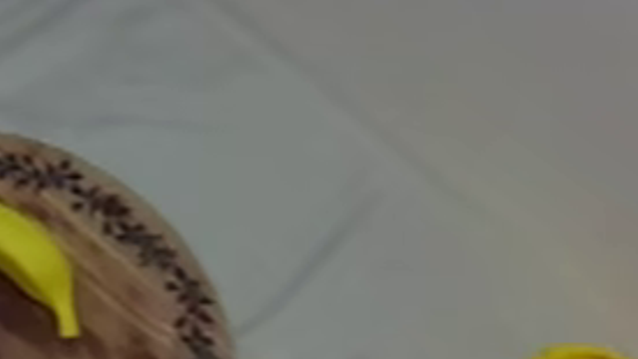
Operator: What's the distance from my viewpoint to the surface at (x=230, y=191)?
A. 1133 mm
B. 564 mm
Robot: B. 564 mm
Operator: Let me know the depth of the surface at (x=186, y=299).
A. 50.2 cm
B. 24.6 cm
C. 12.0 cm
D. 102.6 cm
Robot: A. 50.2 cm
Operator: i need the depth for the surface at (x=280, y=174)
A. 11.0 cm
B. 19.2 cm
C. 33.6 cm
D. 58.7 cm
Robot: D. 58.7 cm
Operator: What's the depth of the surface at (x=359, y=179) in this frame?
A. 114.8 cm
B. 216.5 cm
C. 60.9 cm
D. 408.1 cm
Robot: C. 60.9 cm
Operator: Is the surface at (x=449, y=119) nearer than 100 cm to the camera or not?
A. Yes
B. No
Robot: A. Yes
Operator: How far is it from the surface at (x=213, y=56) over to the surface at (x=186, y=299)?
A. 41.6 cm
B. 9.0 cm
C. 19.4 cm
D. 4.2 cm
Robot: C. 19.4 cm
